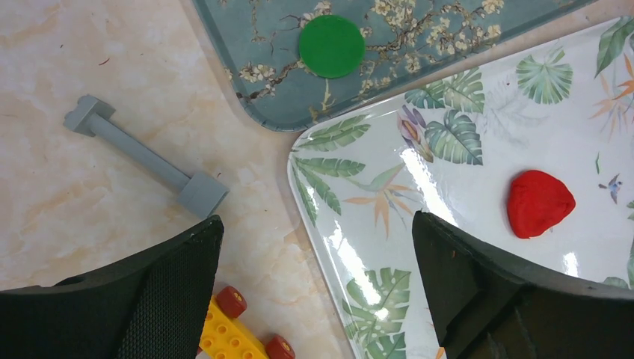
What distance separates point column 348, row 323 from the camera? -> Estimated at 30.4 cm.
Any idea how far point column 358, row 78 is from point column 557, row 120? -> I get 22.7 cm.
depth of point column 383, row 215 -> Around 31.7 cm.
Given 40 cm, is point column 7, row 222 nearer the camera than that? (Y/N) -> Y
